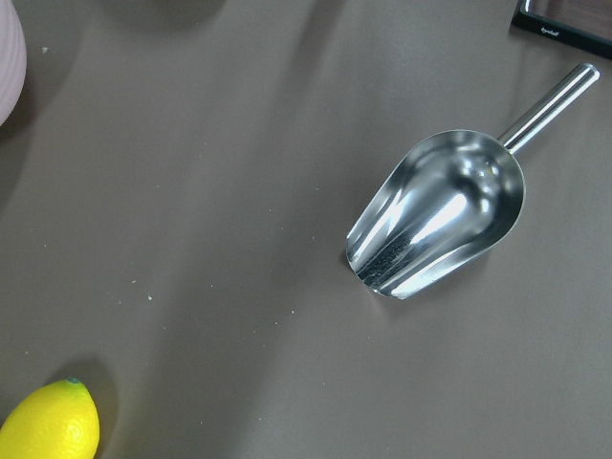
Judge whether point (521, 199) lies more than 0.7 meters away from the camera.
no
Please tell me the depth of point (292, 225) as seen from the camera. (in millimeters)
Close to 375 millimeters.
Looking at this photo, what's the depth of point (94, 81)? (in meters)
0.396 meters from the camera.
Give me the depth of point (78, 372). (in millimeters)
Its depth is about 356 millimeters.
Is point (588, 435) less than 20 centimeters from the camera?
no
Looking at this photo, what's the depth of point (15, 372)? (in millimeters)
Point (15, 372) sits about 356 millimeters away.
